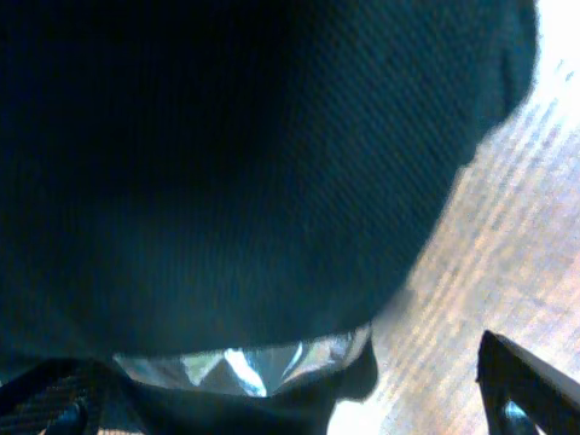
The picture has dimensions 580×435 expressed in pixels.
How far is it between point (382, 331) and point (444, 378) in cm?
3.0

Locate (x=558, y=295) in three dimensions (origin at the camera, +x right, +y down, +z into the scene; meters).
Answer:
(0.078, 0.023, 0.115)

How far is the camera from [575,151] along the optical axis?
0.095 meters

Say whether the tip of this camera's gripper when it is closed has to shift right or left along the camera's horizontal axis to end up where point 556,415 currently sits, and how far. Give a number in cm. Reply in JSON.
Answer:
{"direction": "right", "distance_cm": 4.5}

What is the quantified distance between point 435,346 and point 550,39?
9.1cm

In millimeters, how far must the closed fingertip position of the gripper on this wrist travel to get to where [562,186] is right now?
83

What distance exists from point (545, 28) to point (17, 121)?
10.1cm

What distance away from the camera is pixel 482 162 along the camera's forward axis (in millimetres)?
98

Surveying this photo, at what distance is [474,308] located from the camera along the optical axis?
119 millimetres

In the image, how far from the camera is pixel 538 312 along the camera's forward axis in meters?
0.118

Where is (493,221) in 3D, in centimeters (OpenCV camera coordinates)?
(5.4, 0.1, 10.5)

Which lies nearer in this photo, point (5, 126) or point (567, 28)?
point (5, 126)

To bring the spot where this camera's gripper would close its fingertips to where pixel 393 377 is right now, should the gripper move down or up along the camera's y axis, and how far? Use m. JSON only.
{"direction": "down", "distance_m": 0.020}

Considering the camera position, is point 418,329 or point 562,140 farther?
point 418,329

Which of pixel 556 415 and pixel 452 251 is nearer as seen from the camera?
pixel 556 415

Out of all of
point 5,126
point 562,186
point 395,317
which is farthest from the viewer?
point 395,317

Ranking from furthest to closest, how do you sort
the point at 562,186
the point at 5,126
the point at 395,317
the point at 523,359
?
1. the point at 395,317
2. the point at 562,186
3. the point at 523,359
4. the point at 5,126

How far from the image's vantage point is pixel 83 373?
0.075 metres

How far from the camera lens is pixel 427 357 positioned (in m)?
0.130

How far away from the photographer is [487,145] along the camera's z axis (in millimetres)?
96

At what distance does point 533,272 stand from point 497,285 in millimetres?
10

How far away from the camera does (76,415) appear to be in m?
0.074

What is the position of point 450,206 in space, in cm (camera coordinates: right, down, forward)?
(4.2, -0.3, 10.4)

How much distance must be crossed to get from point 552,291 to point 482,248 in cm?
2.7

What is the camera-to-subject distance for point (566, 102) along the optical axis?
90mm

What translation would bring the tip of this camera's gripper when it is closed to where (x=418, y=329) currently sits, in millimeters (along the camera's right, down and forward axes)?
(44, 1, 29)

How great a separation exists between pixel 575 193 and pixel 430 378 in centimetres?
7.4
